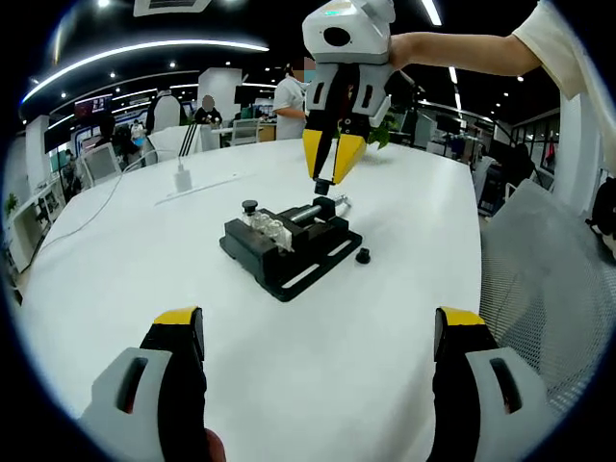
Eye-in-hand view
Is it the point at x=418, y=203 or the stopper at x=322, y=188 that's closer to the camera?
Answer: The stopper at x=322, y=188
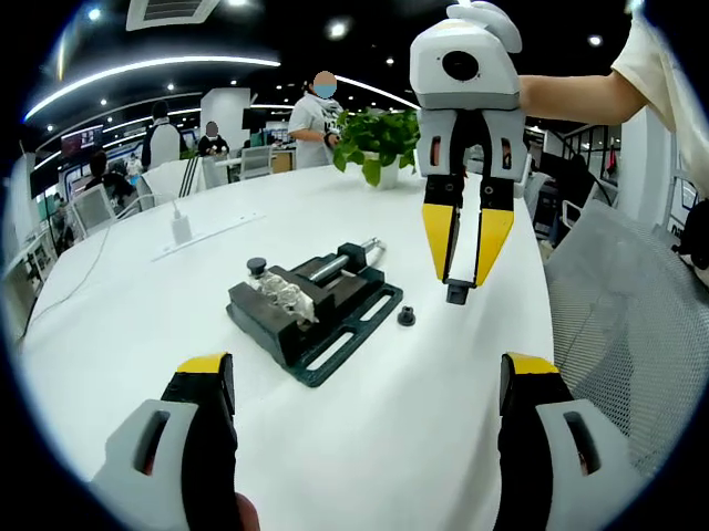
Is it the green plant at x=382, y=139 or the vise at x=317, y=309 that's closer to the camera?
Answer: The vise
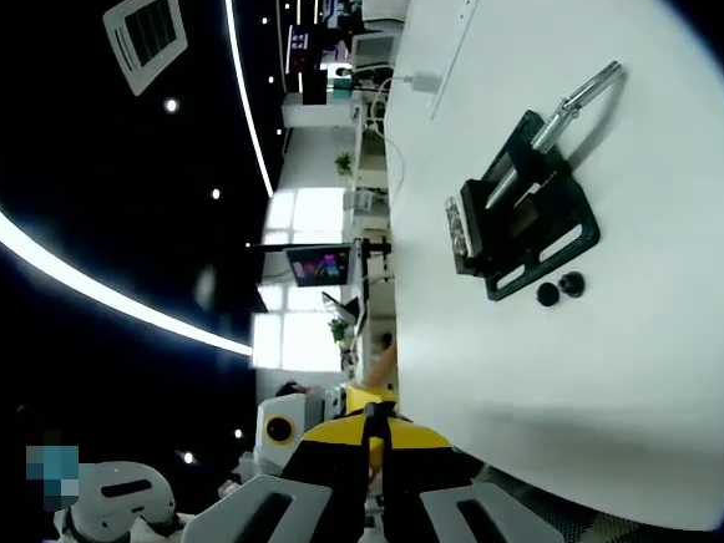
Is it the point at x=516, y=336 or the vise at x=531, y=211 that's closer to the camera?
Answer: The vise at x=531, y=211
